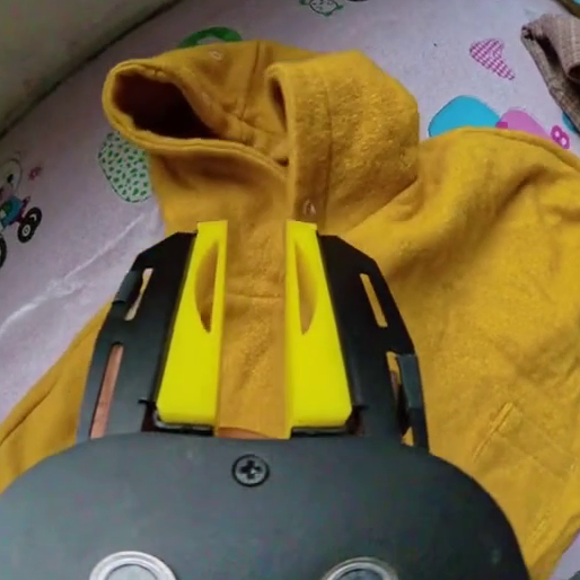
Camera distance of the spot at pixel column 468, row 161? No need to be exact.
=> 0.33 m
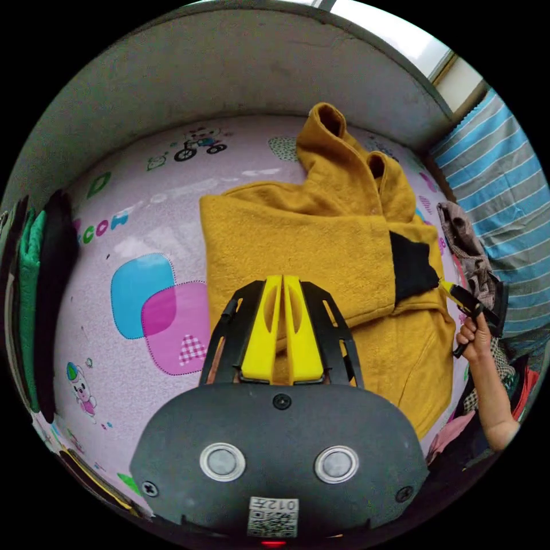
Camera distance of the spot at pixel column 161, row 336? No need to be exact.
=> 0.21 m
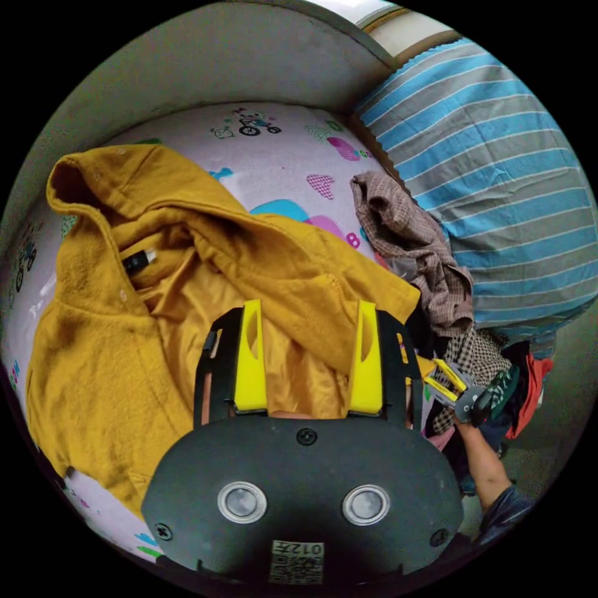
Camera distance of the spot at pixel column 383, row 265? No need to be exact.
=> 0.43 m
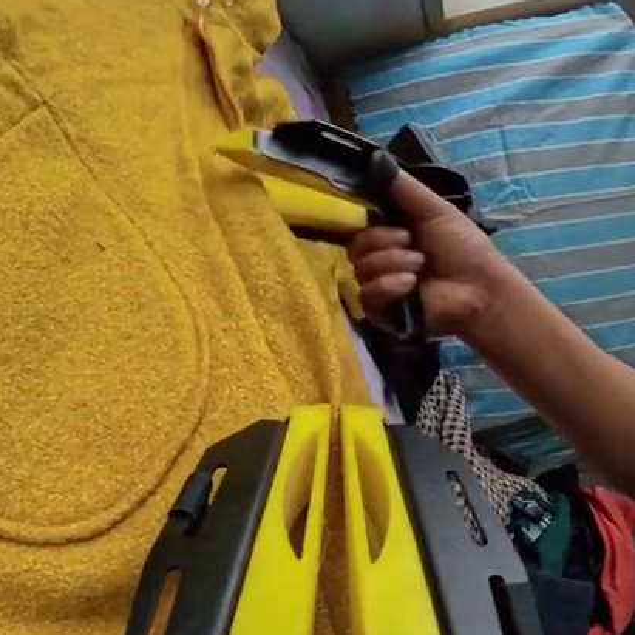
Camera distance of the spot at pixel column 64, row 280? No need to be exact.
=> 0.21 m
